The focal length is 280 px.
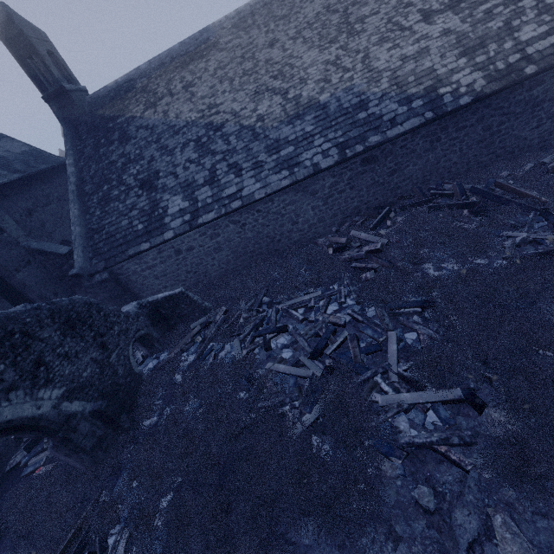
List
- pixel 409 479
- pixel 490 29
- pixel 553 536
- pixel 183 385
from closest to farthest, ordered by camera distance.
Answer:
1. pixel 553 536
2. pixel 409 479
3. pixel 183 385
4. pixel 490 29

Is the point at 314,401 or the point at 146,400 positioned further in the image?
the point at 146,400

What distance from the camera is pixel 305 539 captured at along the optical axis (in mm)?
4461

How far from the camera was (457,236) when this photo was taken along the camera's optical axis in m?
7.97

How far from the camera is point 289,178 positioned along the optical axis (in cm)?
1027

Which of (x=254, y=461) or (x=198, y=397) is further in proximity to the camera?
(x=198, y=397)

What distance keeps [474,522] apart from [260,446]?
3.52 metres

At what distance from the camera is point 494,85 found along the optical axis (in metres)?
9.02

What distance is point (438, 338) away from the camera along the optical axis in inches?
237

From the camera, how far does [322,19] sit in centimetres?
1132

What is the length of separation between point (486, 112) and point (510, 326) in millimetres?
8258

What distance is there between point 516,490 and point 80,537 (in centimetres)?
815

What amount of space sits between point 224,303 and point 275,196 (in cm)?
460

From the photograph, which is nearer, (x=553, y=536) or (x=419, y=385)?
(x=553, y=536)

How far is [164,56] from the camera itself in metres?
13.1

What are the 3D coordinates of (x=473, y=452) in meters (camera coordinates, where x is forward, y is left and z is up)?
(4.45, -3.15, -2.81)

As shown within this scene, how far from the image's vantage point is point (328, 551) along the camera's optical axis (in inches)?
167

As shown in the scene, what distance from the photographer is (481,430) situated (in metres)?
4.38

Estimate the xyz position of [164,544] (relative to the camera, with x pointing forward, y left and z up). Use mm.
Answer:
(4969, 2026, -4806)

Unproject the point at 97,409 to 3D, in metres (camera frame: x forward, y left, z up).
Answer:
(6.86, 4.45, -3.27)

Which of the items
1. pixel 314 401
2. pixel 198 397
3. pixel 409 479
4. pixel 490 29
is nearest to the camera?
pixel 409 479

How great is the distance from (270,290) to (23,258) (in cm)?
1035

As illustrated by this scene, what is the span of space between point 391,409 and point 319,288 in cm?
458
